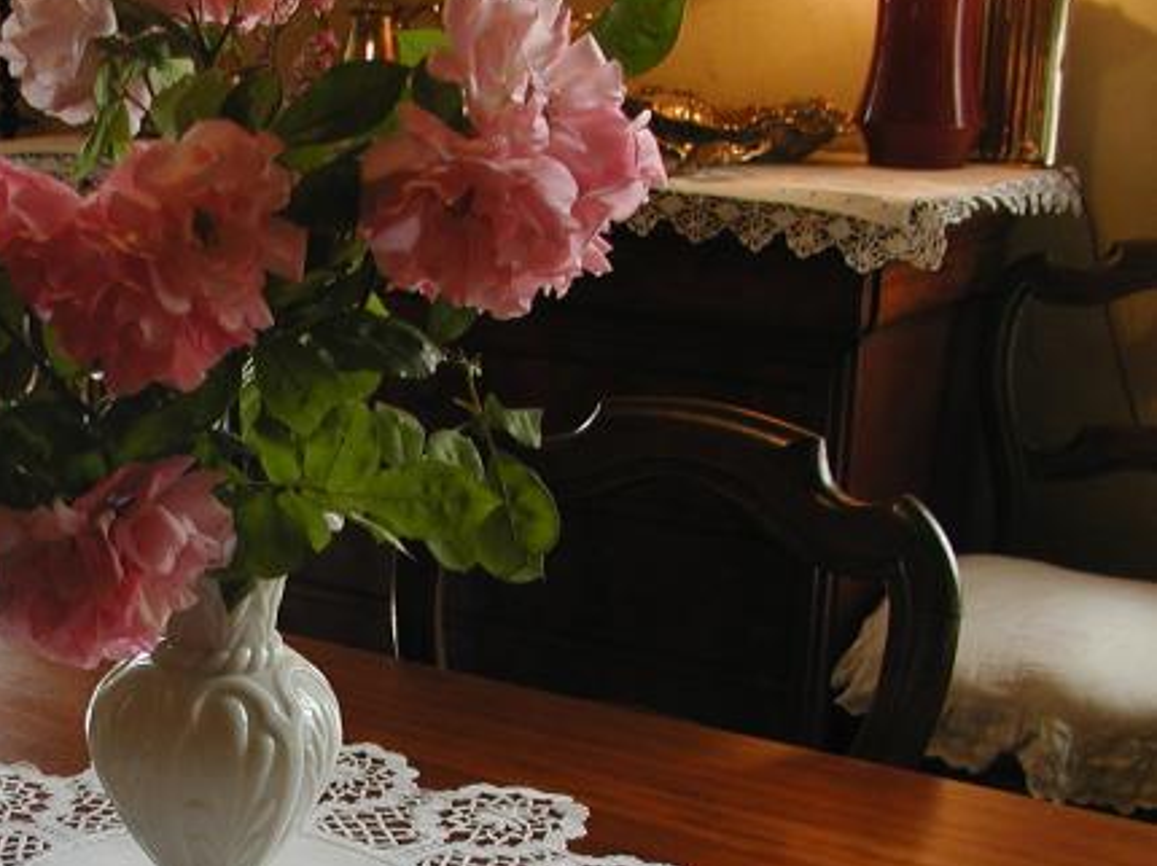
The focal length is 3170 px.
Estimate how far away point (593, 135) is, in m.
1.566
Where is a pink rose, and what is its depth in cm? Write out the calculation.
Position in the image: (173, 256)
Endpoints: (82, 359), (275, 138)
Size in the image = sqrt((275 - 82)^2 + (359 - 138)^2) = 293 px
True size ≈ 13.9 cm
Depth = focal length * true size / size in the image = 3170 * 13.9 / 293 = 150.4 cm
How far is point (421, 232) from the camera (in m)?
1.540
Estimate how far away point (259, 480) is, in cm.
166.0
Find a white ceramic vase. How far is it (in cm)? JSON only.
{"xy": [216, 767], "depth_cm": 171.4}
